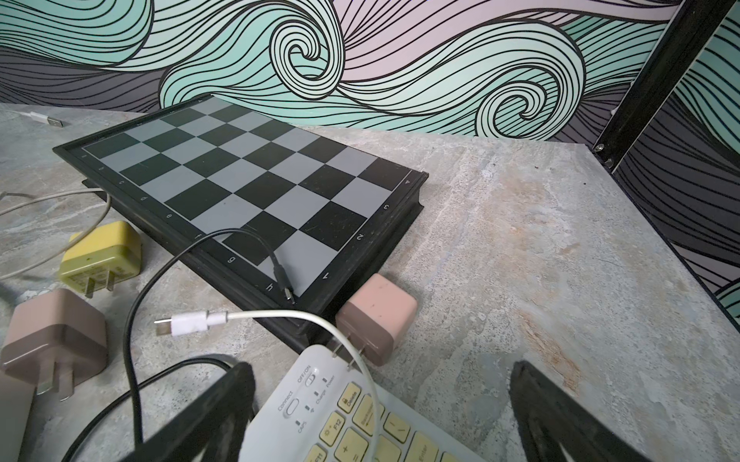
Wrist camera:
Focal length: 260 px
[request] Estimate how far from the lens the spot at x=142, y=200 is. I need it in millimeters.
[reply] ~223 mm
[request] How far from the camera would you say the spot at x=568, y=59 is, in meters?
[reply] ~0.358 m
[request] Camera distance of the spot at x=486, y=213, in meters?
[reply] ~0.282 m
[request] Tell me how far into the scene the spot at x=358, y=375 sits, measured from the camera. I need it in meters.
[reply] ~0.170 m
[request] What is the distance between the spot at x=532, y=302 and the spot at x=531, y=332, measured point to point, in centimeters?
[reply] ~2.6 cm
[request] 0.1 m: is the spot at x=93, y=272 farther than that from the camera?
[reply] yes
